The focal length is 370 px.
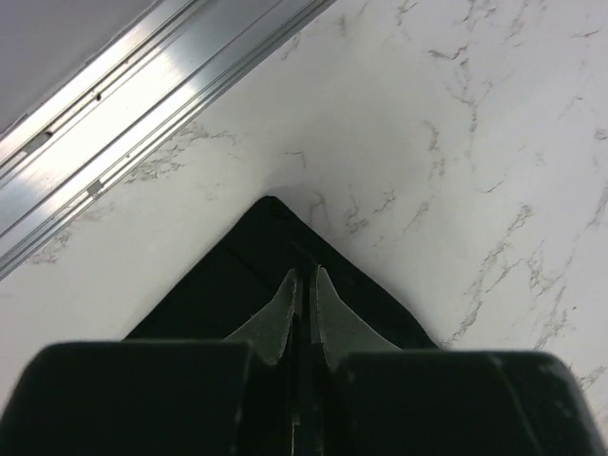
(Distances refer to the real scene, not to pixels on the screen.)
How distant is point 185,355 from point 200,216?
19.1 cm

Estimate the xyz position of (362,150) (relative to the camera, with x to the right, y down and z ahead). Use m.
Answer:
(0.032, -0.047, 0.223)

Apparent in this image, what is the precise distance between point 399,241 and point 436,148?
0.216 ft

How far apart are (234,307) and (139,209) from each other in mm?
84

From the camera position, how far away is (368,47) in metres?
0.201

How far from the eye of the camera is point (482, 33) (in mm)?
213

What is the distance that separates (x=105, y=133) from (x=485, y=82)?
0.718 feet

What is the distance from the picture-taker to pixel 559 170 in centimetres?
26.5

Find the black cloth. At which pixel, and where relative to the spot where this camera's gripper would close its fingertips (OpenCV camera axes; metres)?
(247, 276), offset (-0.037, 0.011, 0.086)

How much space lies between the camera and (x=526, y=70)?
0.229 metres

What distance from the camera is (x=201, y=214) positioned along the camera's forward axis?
215 mm

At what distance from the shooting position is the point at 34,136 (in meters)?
0.182

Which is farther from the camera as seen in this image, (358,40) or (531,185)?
(531,185)

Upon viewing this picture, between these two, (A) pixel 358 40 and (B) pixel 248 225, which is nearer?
(A) pixel 358 40

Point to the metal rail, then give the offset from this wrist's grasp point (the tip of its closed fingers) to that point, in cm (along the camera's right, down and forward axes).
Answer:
(142,104), offset (-8.3, -8.2, 3.8)

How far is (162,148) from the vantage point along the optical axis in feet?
0.647

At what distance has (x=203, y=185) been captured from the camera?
0.209 m

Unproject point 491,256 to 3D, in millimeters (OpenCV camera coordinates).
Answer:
(139, 20, 282)

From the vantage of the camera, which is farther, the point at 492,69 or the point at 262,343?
the point at 492,69
